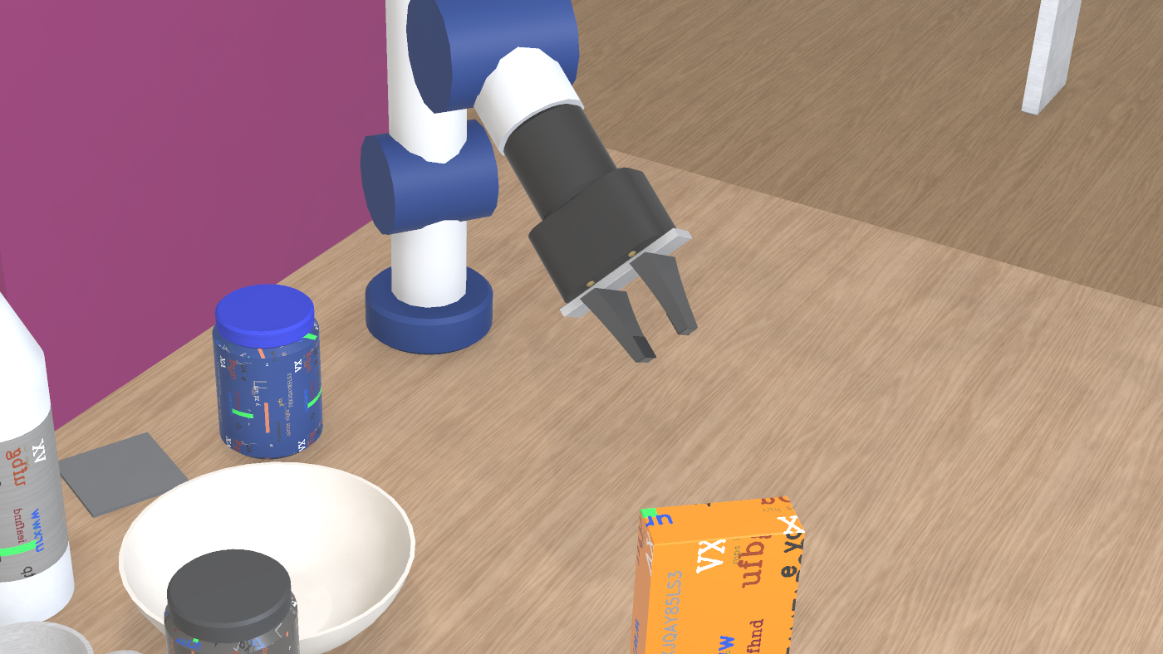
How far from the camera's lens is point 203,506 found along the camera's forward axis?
50.50 inches

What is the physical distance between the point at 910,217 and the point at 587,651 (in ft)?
7.930

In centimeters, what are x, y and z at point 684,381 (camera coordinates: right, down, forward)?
(8.5, 4.5, 151.6)

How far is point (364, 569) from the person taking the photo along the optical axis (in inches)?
49.86

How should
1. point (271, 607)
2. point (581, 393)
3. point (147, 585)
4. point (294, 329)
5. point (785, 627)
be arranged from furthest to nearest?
point (581, 393) → point (294, 329) → point (147, 585) → point (785, 627) → point (271, 607)

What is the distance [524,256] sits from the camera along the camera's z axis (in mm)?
1685

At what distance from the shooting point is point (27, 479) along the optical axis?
3.845 ft

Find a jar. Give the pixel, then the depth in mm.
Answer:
[231, 606], 1043 mm

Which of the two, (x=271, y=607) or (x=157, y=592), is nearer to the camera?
(x=271, y=607)

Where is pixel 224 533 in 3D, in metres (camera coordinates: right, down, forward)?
(-0.250, 0.145, 1.287)

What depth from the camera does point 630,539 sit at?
133.2cm

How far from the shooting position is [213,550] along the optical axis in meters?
1.278

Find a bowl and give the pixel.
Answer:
[289,523]

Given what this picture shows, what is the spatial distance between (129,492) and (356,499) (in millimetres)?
186

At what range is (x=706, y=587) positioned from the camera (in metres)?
1.096

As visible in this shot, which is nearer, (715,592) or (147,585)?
(715,592)

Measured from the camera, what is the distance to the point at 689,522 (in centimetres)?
109.0

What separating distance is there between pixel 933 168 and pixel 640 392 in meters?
2.337

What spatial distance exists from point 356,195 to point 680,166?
3.839 ft
